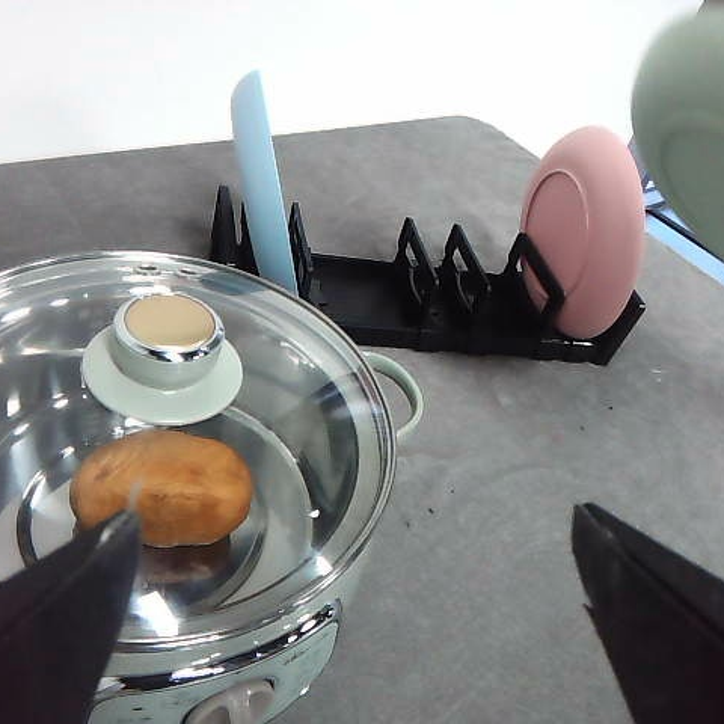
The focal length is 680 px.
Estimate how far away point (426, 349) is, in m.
0.654
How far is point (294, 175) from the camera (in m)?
0.836
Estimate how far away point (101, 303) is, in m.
0.396
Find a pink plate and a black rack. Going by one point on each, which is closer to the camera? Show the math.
Pink plate: at (582, 211), depth ≈ 60.2 cm
Black rack: at (401, 302), depth ≈ 68.8 cm
Comparison: 60.2 < 68.8
Answer: pink plate
